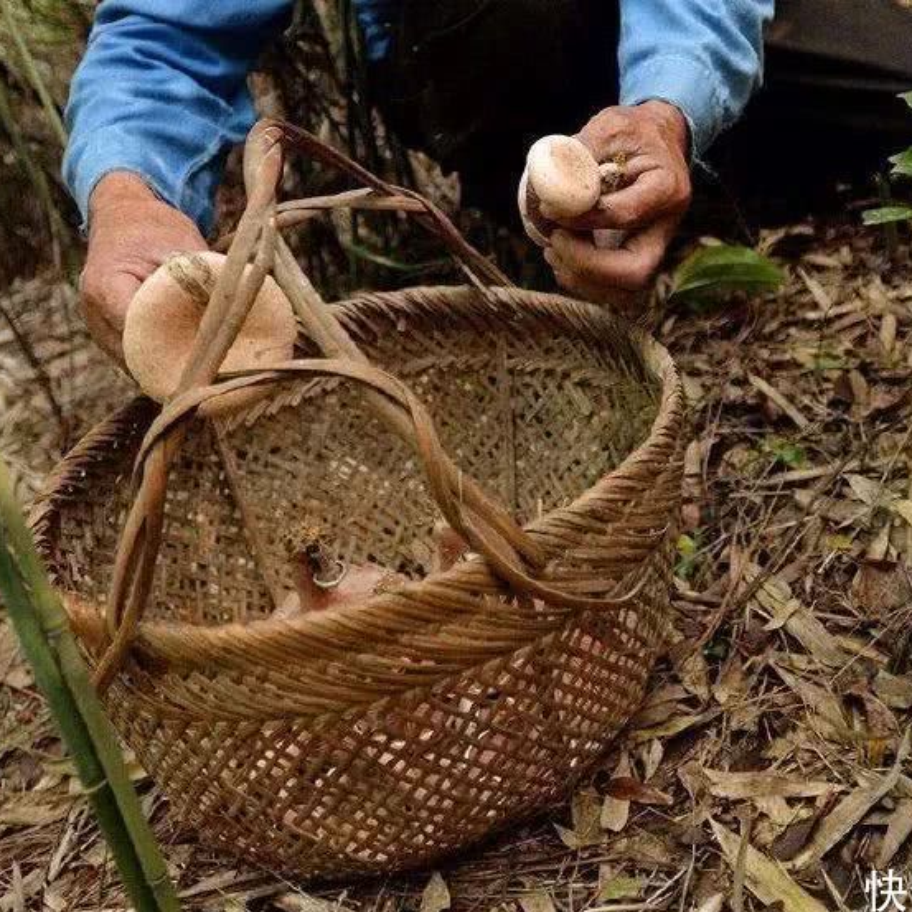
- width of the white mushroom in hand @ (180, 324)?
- Approximately 10.1 cm
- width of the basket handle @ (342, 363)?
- Approximately 30.7 cm
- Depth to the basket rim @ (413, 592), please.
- Approximately 99.2 cm
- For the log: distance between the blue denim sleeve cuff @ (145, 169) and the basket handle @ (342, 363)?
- Approximately 45.3 cm
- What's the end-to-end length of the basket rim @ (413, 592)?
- Approximately 34.4 cm
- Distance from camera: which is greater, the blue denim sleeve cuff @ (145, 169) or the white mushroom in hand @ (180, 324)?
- The blue denim sleeve cuff
